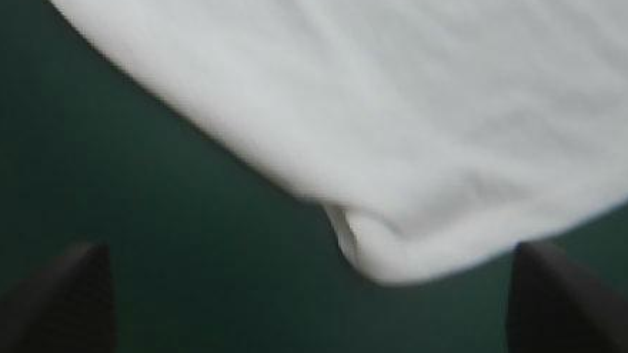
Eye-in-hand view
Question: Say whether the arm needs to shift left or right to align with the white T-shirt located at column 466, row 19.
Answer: right

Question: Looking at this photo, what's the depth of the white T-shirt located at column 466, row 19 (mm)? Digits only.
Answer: 332

